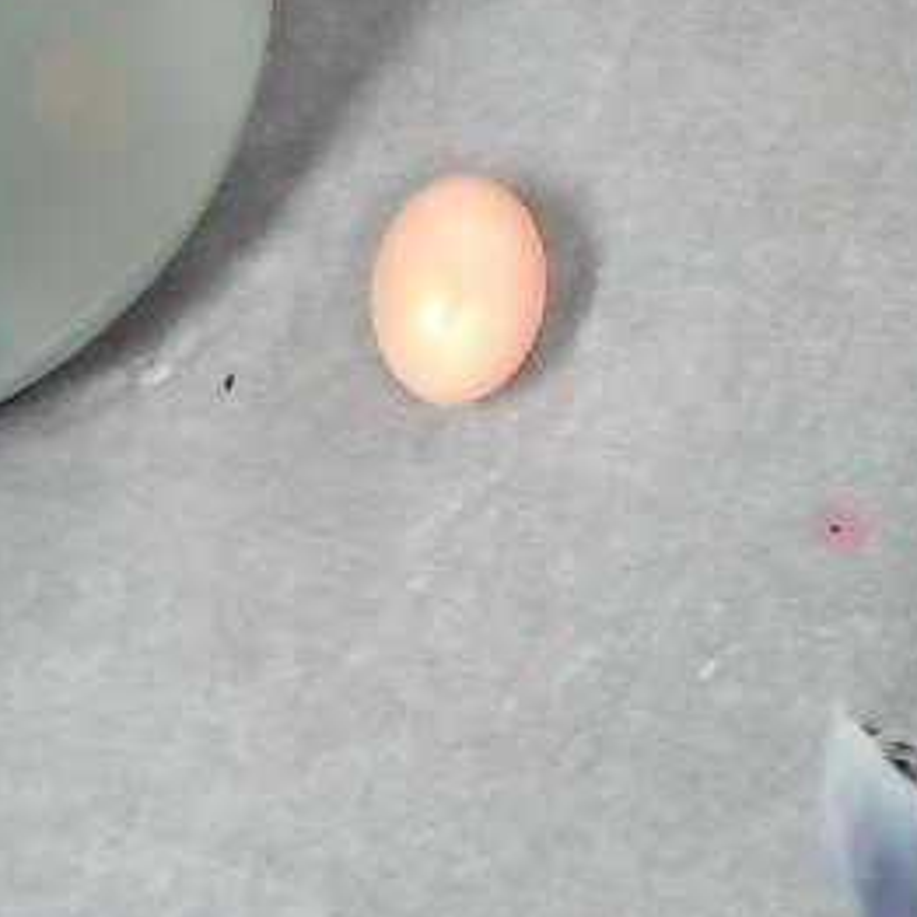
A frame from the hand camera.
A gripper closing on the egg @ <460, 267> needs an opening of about 4.1 cm.
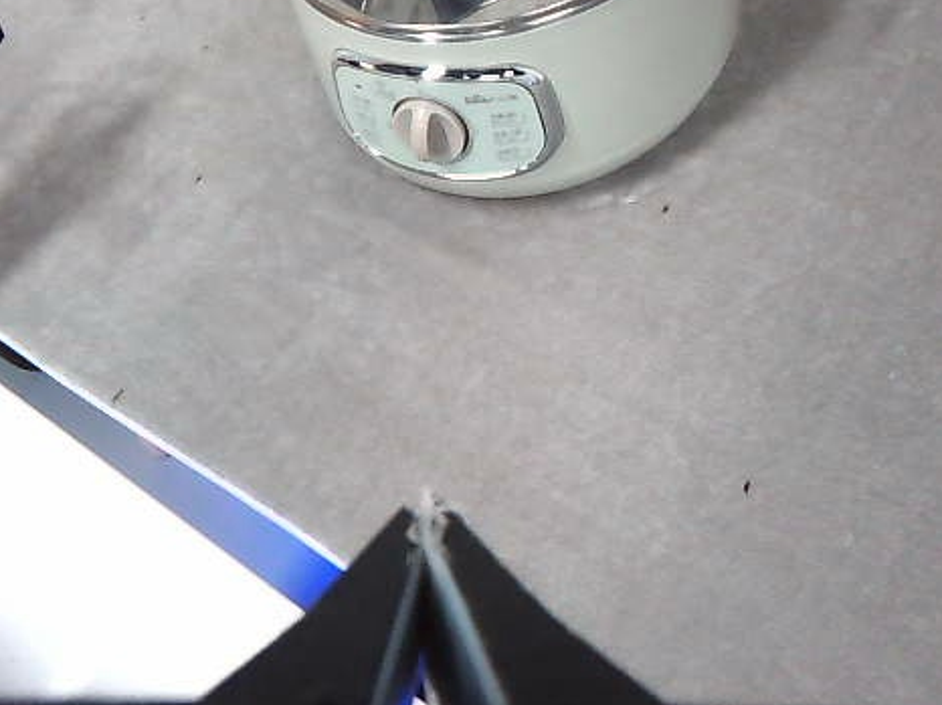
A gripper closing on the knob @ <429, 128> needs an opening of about 3.8 cm.
